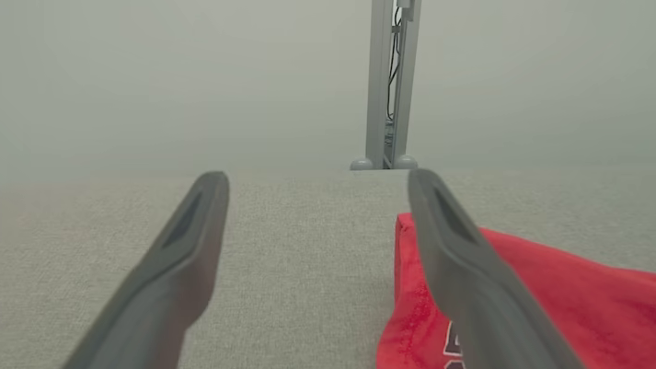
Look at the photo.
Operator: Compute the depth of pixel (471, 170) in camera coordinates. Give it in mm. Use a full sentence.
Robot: Looking through the camera, pixel (471, 170) is about 475 mm away.
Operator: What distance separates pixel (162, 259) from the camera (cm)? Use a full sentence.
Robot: The depth of pixel (162, 259) is 8.0 cm.
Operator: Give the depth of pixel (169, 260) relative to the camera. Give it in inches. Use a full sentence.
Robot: Measured from the camera, pixel (169, 260) is 3.1 in away.
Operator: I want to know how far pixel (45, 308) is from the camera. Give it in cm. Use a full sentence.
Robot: The camera sees pixel (45, 308) at a depth of 29.1 cm.
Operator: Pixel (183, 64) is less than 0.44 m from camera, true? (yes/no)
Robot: No.
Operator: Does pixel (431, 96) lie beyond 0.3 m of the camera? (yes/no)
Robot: Yes.
